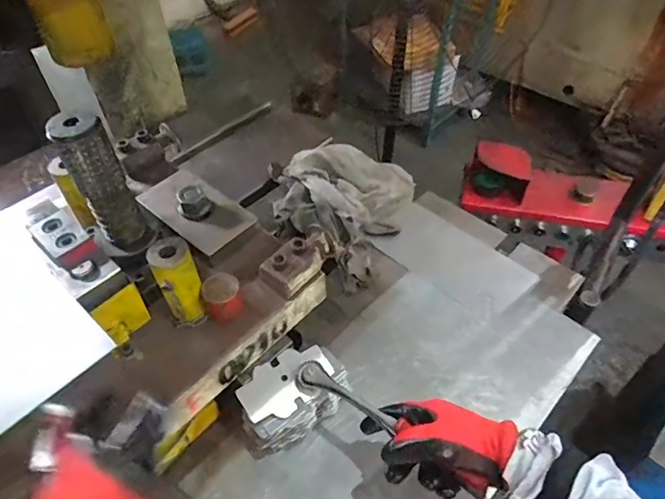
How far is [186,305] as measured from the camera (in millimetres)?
514

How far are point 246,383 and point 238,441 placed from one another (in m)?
0.083

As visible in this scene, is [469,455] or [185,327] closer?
[469,455]

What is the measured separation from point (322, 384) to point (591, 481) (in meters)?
0.260

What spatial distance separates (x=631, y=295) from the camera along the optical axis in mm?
1816

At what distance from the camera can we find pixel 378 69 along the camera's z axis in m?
2.657

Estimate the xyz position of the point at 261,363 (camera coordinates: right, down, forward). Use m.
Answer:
(-0.081, 0.132, 0.568)

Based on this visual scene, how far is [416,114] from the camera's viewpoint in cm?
250.4

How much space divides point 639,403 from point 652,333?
30.6 cm

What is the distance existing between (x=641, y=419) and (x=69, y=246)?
6.140 feet

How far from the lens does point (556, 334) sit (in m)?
0.669

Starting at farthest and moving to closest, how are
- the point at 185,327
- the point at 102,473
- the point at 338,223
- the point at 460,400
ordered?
the point at 338,223, the point at 460,400, the point at 185,327, the point at 102,473

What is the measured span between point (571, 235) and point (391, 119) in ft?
5.521

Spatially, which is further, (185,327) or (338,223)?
(338,223)

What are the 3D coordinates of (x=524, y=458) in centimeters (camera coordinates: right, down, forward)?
(15.7, 17.1, 40.4)

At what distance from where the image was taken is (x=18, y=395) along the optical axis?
0.396m

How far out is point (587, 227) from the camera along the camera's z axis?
1182 mm

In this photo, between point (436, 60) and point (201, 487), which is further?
point (436, 60)

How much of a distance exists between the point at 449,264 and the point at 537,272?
13.9cm

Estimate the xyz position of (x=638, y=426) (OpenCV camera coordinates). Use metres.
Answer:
(1.054, 0.610, 1.696)

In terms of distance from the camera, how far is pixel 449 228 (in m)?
0.813

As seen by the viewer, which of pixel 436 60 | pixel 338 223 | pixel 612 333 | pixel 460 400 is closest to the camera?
pixel 460 400

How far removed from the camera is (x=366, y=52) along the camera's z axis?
265.3cm
